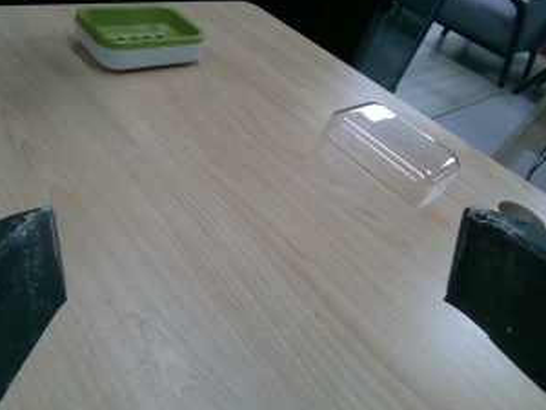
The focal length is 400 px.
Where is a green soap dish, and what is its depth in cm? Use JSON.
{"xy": [144, 46], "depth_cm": 42.3}
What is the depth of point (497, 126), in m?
2.197
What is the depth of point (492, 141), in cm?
205.6
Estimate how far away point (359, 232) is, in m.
0.337
